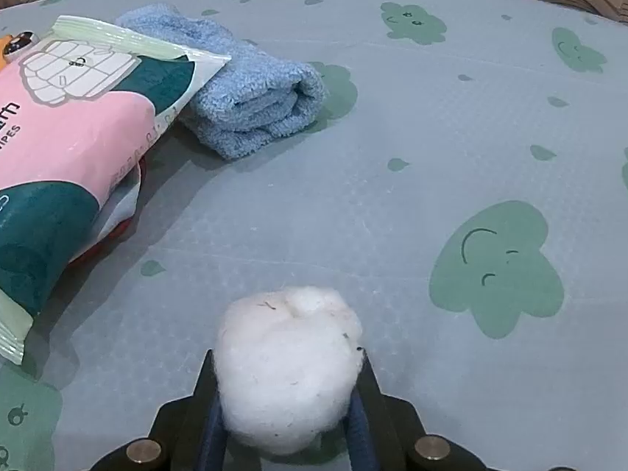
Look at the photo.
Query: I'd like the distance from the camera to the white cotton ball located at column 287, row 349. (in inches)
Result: 3.9 in
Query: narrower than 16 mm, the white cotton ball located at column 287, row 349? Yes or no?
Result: no
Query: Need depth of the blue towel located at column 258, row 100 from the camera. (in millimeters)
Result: 172 mm
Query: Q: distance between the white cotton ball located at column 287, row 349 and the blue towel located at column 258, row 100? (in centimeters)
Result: 10.9 cm
